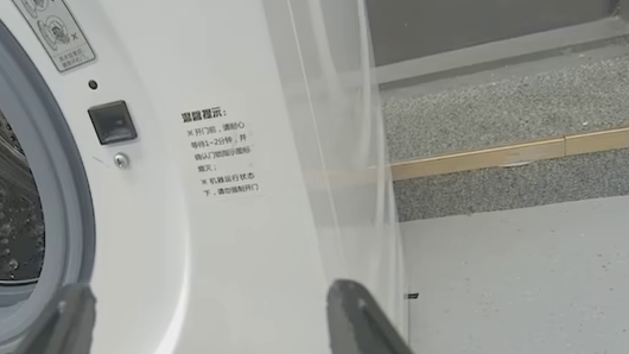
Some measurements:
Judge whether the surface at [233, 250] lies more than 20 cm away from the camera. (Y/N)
Y.
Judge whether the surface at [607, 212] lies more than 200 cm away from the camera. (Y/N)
N.
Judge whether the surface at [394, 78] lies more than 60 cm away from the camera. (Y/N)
Y.
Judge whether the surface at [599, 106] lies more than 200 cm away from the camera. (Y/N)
N.
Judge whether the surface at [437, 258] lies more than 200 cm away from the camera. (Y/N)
N.
